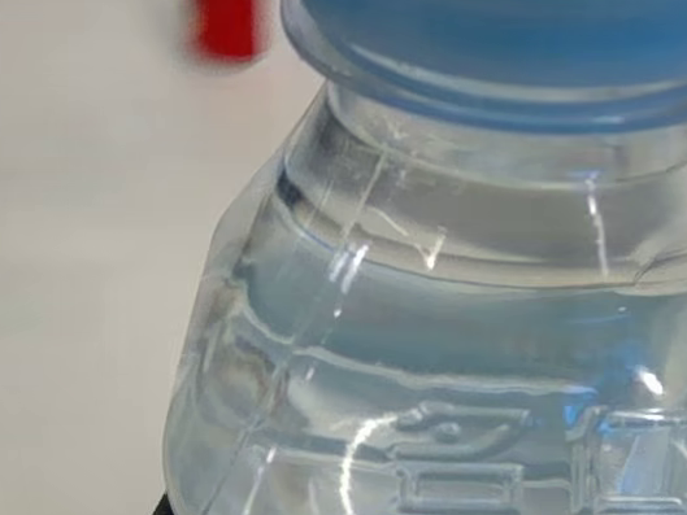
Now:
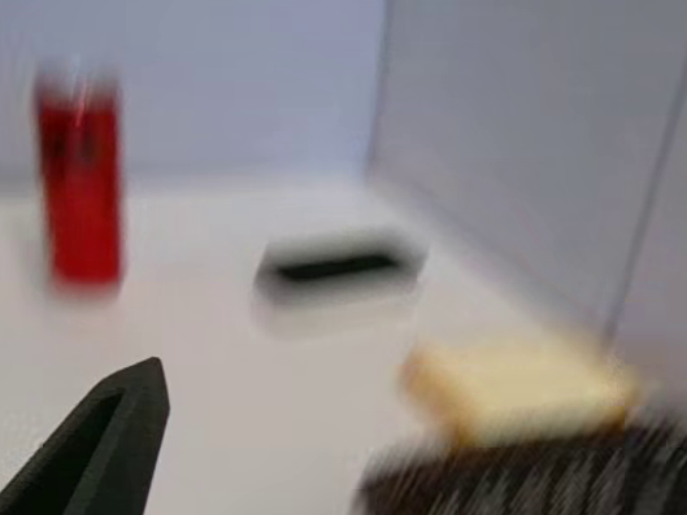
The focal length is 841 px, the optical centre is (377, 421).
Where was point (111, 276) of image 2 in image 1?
[251, 43]
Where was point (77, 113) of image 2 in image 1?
out of view
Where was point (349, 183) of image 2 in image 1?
out of view
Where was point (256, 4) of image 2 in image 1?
out of view
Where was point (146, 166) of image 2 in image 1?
out of view
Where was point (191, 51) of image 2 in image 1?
out of view
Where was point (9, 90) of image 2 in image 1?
out of view
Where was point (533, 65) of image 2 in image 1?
out of view
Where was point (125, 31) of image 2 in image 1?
out of view
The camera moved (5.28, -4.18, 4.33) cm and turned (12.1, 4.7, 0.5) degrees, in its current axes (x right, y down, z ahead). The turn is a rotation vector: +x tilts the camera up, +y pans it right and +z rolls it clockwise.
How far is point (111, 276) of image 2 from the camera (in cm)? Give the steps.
Same point in image 1: (251, 43)
Lens distortion: small
With the camera's turn undone = (251, 43) rotated by (-12.1, -4.7, -0.5) degrees = (188, 238)
Shift in x = 188 − 111 = 77 px
Pixels from centre = 188 − 377 = -189 px
Depth = (focal length × move right − pixels from centre × move ahead) / shift = (841 × 5.28 − (-189) × 4.33) / 77 = (4440.48 − (-818.37)) / 77 = 5258.85 / 77 = 68.3 cm
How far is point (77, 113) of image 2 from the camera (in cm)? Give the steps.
Same point in image 1: out of view, so can't triangulate
Estimated depth ≈ 58.7 cm
